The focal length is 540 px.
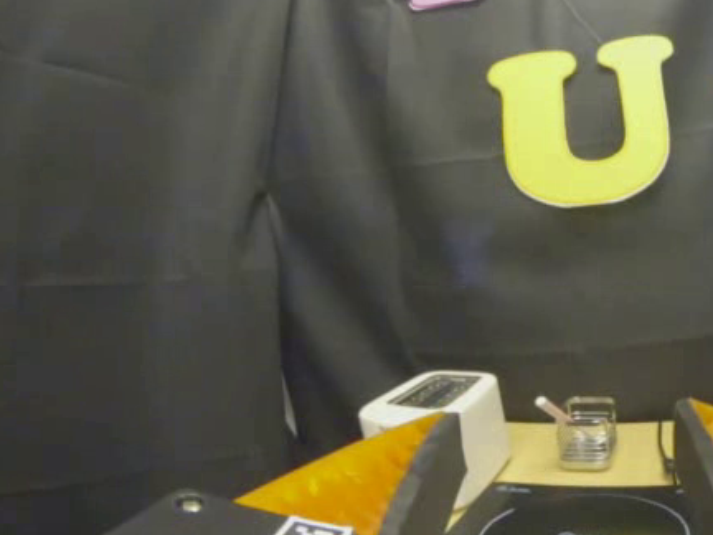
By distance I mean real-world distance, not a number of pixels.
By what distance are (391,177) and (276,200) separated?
315 millimetres

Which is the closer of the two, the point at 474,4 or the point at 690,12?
the point at 690,12

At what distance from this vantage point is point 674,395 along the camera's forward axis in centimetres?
81.7

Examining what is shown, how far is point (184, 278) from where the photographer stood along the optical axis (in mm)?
1015

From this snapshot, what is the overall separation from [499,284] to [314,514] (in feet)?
2.945

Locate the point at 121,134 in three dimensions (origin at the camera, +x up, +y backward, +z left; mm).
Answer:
(243, -931, 477)

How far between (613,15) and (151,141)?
3.121 ft

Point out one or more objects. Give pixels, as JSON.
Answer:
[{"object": "small wire basket", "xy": [590, 431]}, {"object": "white toaster", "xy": [431, 405]}]

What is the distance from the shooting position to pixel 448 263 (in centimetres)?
102.0

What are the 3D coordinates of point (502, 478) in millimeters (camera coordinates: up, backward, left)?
(-377, -746, -186)

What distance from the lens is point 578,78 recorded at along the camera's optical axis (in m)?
0.843

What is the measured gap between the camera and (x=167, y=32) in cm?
98.8

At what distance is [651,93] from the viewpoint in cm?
76.2

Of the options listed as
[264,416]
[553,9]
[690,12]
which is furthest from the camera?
[264,416]

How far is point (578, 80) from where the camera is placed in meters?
0.843

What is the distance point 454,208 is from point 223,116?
55.2 cm

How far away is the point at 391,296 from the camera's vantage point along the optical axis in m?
1.102

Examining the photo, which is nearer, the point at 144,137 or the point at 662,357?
the point at 662,357
